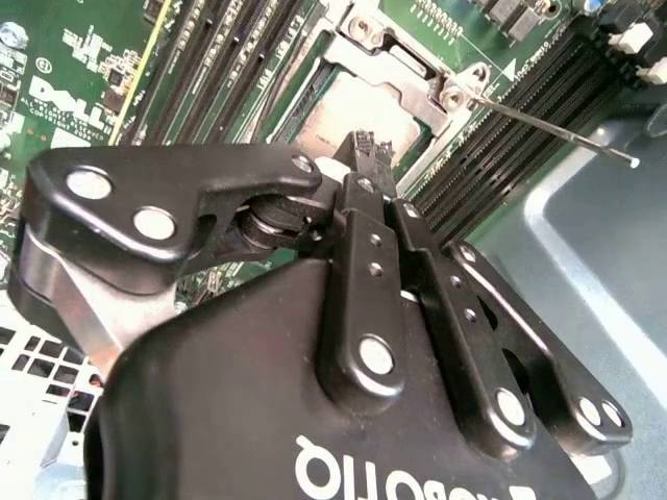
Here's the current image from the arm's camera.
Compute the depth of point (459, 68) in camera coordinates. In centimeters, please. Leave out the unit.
16.1
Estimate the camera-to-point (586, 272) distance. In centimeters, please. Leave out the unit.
16.5
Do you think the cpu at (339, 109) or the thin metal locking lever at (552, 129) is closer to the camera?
thin metal locking lever
